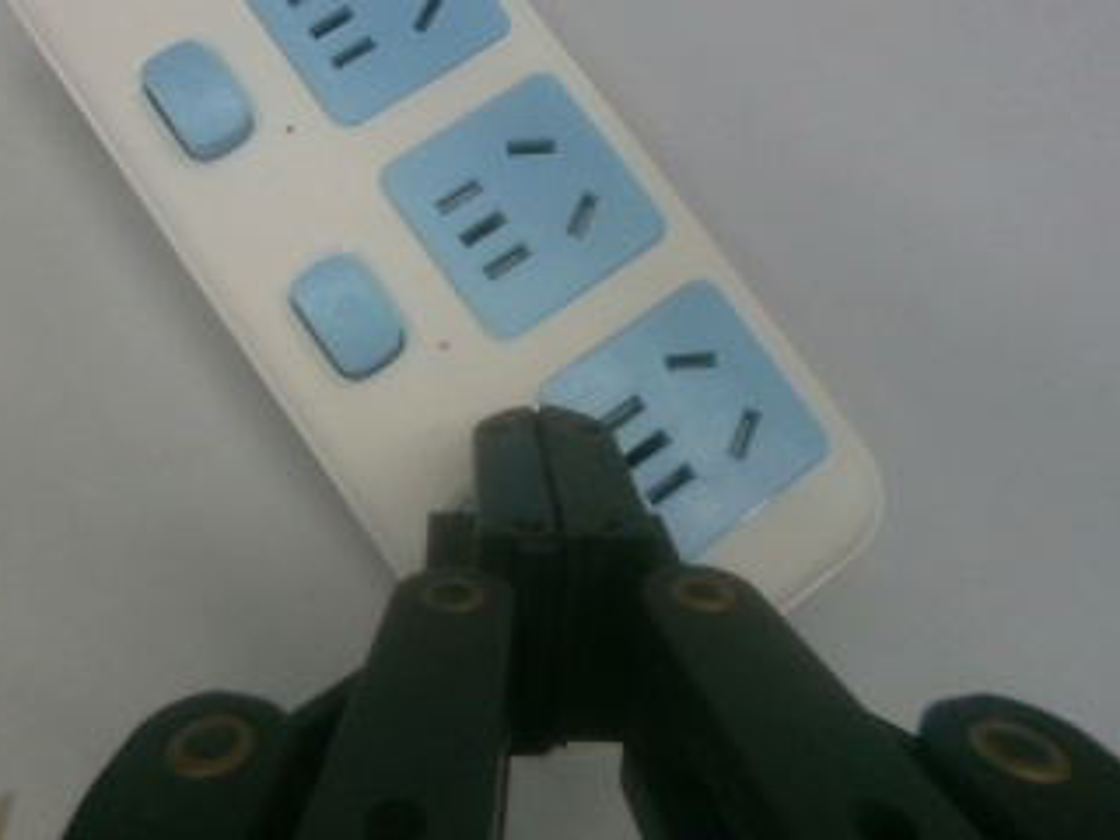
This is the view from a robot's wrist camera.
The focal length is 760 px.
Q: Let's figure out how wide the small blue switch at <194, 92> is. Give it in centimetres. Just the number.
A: 1.2
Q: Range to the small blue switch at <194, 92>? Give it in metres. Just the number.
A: 0.115
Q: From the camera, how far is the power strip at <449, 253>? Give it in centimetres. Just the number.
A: 11.5
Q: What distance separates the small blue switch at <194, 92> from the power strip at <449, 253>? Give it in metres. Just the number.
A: 0.046
